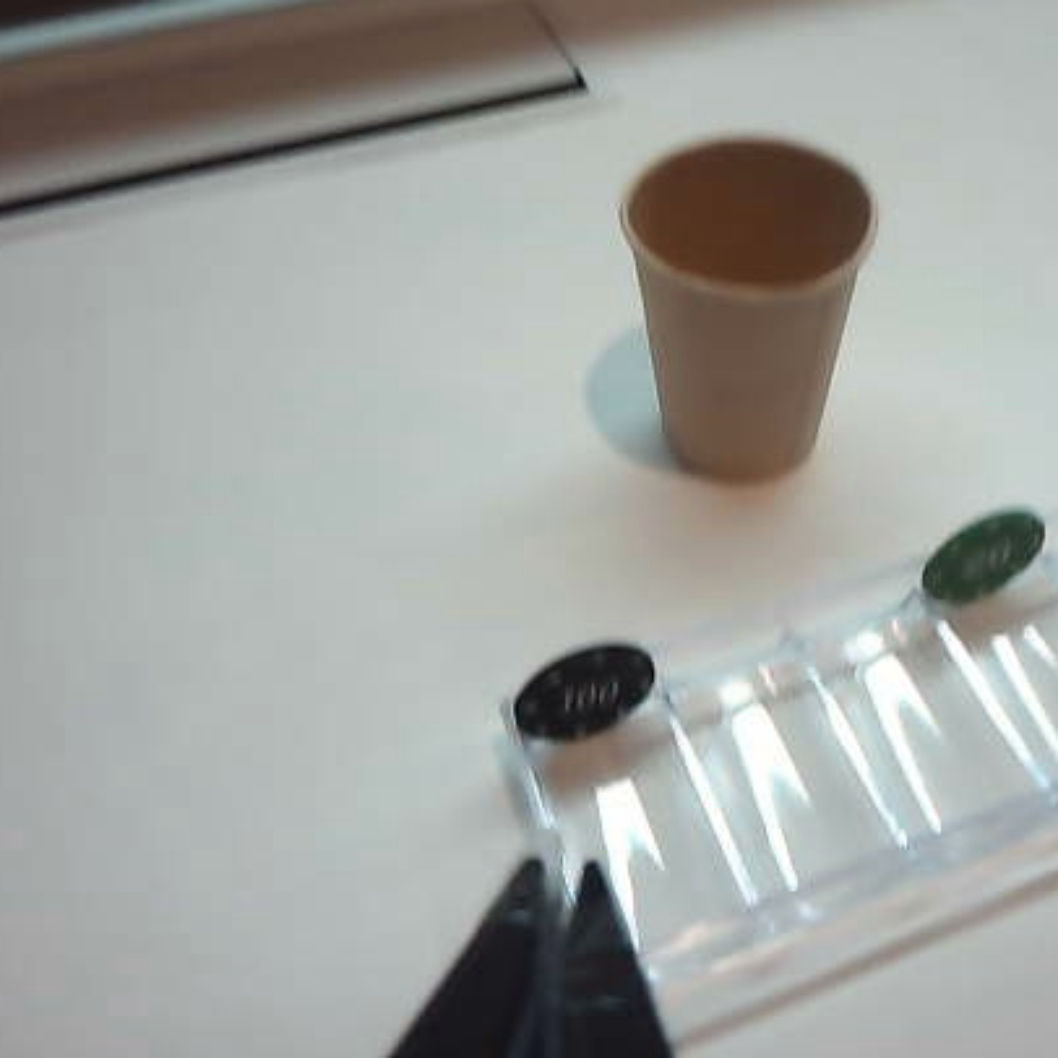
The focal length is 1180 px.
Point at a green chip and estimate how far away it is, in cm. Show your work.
Location: (999, 543)
Endpoints: (934, 596), (1033, 516)
Size in pixels = √((1033 - 934)² + (596 - 516)²) = 127 px
True size ≈ 3.6 cm
Depth = focal length × true size / size in pixels = 1180 × 3.6 / 127 = 33.4 cm
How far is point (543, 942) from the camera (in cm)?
9.3
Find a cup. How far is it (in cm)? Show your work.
Location: (749, 230)
Endpoints: (733, 139), (796, 461)
Size in pixels = √((796 - 733)² + (461 - 139)²) = 328 px
True size ≈ 10.3 cm
Depth = focal length × true size / size in pixels = 1180 × 10.3 / 328 = 37.1 cm
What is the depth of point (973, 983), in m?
0.28
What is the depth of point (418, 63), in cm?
57.0
